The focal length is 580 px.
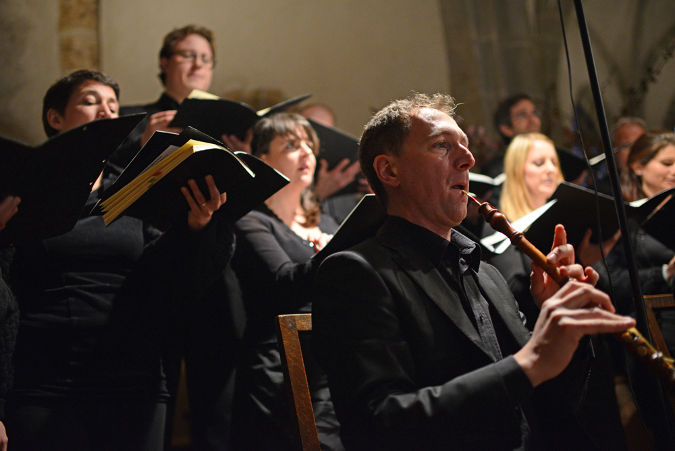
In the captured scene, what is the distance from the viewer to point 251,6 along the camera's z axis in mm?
5008

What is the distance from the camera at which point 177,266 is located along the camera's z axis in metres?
1.89

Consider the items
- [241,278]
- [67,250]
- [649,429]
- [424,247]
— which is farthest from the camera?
[649,429]

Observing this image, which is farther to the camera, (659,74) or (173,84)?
(659,74)

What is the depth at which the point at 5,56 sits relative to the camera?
3932mm

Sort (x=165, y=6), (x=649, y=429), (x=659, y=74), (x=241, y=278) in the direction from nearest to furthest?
1. (x=241, y=278)
2. (x=649, y=429)
3. (x=165, y=6)
4. (x=659, y=74)

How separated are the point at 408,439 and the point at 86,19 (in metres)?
4.19

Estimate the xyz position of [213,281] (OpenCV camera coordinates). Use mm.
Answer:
(-423, 191, 1970)

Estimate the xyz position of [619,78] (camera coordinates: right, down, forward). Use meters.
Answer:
(2.85, -1.48, 5.80)

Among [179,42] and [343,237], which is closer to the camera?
[343,237]

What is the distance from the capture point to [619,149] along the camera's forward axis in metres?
3.65

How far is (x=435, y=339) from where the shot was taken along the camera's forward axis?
1316 millimetres

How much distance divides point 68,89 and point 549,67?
4706mm

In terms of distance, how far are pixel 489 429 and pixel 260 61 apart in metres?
4.32

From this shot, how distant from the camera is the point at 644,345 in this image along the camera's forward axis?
1.14 metres

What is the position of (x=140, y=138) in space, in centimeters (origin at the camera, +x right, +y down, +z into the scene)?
(-86, -38, 252)

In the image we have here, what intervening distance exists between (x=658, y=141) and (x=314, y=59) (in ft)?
10.1

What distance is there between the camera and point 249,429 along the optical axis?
209 cm

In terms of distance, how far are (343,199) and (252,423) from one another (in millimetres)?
1479

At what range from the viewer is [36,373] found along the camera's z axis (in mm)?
1695

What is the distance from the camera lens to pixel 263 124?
2594 millimetres

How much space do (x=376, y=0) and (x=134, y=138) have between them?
12.2 ft

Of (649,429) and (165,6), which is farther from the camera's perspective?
(165,6)
